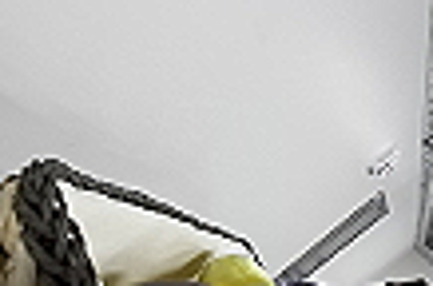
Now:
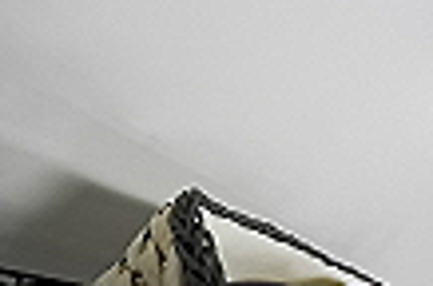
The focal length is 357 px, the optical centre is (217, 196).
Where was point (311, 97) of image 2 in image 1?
out of view
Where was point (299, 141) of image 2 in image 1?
[96, 38]
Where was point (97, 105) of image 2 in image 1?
out of view
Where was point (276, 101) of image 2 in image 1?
out of view
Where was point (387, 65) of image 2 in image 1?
out of view
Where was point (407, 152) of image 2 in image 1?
[202, 61]
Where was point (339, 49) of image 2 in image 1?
out of view
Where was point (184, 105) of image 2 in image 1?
out of view
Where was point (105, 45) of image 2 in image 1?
out of view
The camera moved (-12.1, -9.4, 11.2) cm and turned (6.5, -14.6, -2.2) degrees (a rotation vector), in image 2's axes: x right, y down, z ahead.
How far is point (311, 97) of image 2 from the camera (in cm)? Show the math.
Same point in image 1: out of view, so can't triangulate
Depth by eye ≈ 36.7 cm
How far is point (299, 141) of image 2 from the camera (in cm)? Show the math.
Same point in image 1: (96, 38)
Lens distortion: small
Corrected for the turn = (96, 38) rotated by (-6.5, 14.6, 2.2) degrees = (199, 88)
Disparity in x = 199 - 299 = -100 px
Pixels from centre = 199 - 217 = -18 px
Depth = (focal length × move right - pixels from centre × move ahead) / disparity = (357 × (-12.1) - (-18) × 11.2) / (-100) = (-4319.7 - (-201.6)) / (-100) = -4118.1 / (-100) = 41.2 cm
